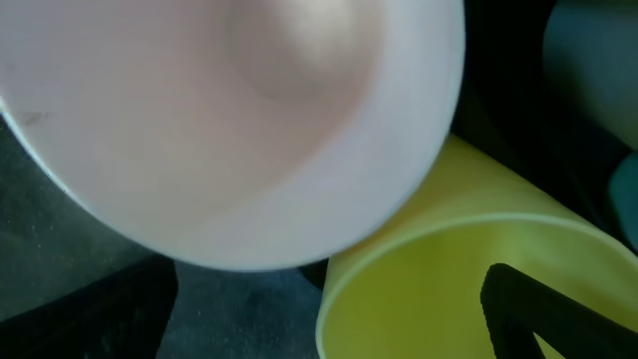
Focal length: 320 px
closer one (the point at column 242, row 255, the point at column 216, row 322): point at column 242, row 255
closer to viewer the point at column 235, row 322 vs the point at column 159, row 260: point at column 159, row 260
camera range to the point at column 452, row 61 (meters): 0.050
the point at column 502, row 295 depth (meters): 0.087
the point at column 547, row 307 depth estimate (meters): 0.072
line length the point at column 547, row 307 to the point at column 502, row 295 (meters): 0.016
